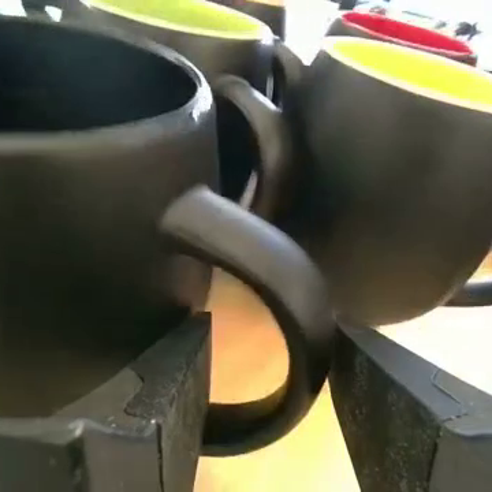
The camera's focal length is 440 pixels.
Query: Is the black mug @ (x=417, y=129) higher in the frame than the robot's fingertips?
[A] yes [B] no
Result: A
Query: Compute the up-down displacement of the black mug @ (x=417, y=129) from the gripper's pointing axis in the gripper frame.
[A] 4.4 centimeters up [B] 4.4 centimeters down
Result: A
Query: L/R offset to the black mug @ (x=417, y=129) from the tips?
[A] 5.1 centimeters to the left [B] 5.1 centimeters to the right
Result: B
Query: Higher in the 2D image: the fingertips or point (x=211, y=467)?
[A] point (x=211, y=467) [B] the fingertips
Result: B
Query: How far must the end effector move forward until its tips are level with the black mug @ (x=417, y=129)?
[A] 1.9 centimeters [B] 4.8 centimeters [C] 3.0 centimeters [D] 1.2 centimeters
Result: B
